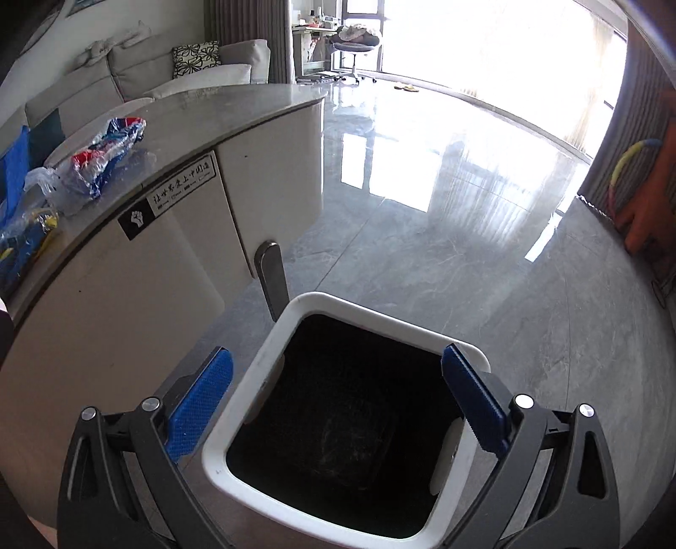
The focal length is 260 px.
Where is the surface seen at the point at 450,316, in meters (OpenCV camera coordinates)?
(0.259, 0.090, 0.555)

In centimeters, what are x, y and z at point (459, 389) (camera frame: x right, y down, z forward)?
(4.7, 4.3, 8.6)

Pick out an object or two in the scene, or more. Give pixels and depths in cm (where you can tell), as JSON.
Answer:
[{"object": "hoop", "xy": [642, 182]}, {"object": "metal handle", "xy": [272, 279], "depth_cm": 43.1}, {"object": "white trash bin", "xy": [380, 313]}]

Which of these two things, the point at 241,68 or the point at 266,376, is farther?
the point at 241,68

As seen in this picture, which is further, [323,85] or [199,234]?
[323,85]

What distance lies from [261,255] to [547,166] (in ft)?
6.92

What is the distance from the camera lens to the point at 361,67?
9.173ft

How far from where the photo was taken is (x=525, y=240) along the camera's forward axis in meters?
0.75

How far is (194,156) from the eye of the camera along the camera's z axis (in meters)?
0.21

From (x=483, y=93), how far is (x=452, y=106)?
3.008 ft

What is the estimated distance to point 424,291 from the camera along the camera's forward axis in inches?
23.56

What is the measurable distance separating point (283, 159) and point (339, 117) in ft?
4.58

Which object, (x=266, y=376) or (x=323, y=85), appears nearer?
(x=266, y=376)

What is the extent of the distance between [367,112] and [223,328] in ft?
5.49

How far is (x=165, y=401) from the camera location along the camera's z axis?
0.212 feet

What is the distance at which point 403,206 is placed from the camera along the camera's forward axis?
2.685 ft

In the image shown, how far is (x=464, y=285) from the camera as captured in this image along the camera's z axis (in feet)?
2.01

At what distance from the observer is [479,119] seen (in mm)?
1825
